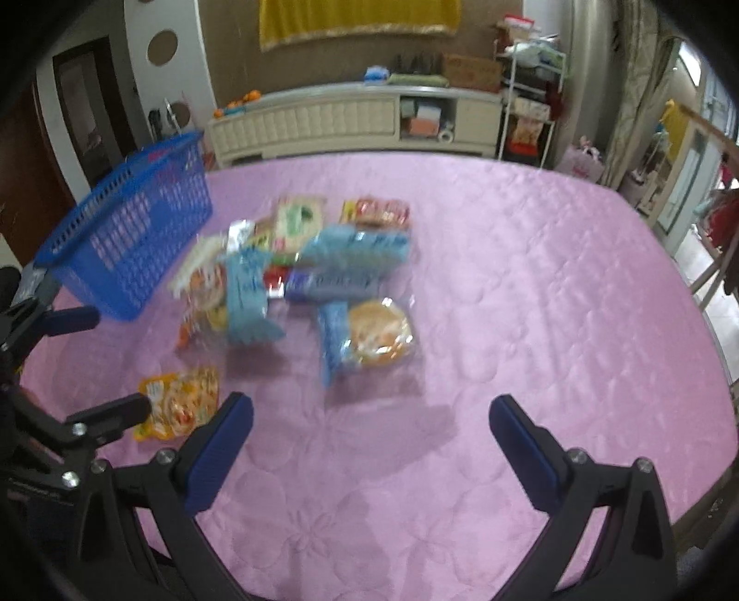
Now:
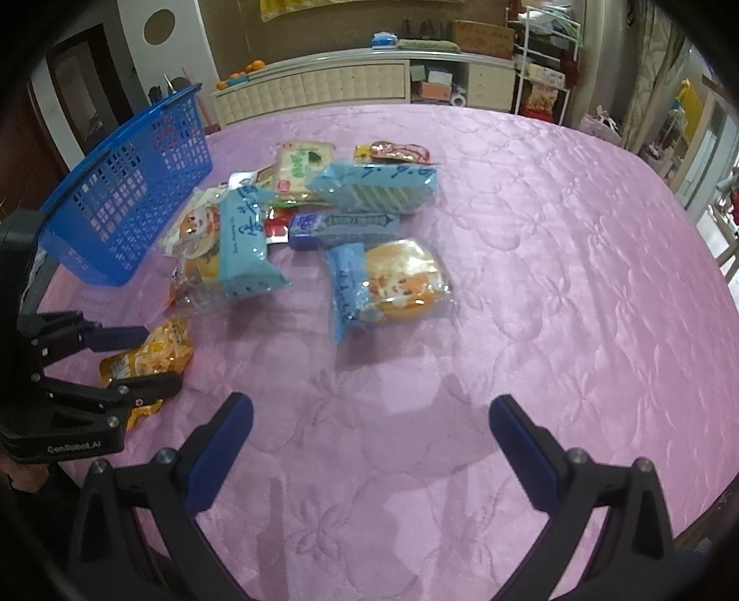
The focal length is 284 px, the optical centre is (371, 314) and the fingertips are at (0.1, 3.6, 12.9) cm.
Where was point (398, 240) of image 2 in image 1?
[376, 300]
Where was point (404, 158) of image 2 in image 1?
[385, 220]
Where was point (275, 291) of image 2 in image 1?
[274, 341]
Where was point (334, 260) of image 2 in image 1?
[323, 317]
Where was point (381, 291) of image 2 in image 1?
[361, 345]
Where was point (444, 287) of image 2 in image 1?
[411, 341]
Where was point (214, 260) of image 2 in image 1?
[222, 312]
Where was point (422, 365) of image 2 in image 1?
[393, 404]
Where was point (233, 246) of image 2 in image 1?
[239, 302]
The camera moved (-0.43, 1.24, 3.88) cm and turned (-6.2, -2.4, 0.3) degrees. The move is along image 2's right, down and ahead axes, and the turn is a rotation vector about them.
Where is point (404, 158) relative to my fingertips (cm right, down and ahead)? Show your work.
Same point in image 1: (385, 220)
Lens distortion: too large to triangulate
Estimated depth ≈ 23.3 cm
Right of the camera ≈ 3.1 cm
Down from the camera ≈ -14.4 cm
From the fingertips = (right, down, depth) - fingertips = (3.1, -14.4, 23.3) - (0.1, 3.6, 12.9) = (3.0, -18.0, 10.4) cm
Between the fingers? no
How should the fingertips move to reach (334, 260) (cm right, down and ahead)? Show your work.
Same point in image 1: (323, 317)
Lens distortion: small
Corrected for the turn = (323, 317) rotated by (6.2, 2.4, -0.3) degrees = (335, 286)
Shift in y = 286 - 260 = 26 px
Pixels from centre = 286 - 314 = -28 px
Depth = (focal length * move down - pixels from centre * move ahead) / shift = (284 * 1.24 - (-28) * 3.88) / 26 = (352.16 - (-108.64)) / 26 = 460.8 / 26 = 17.7 cm
Right of the camera = (x - centre x) * depth / focal length = (334 - 371) * 17.7 / 284 = -2.3 cm
Down from the camera = (y - centre y) * depth / focal length = (260 - 314) * 17.7 / 284 = -3.4 cm
From the fingertips = (right, down, depth) - fingertips = (-2.3, -3.4, 17.7) - (0.1, 3.6, 12.9) = (-2.4, -7.0, 4.8) cm
Between the fingers? no
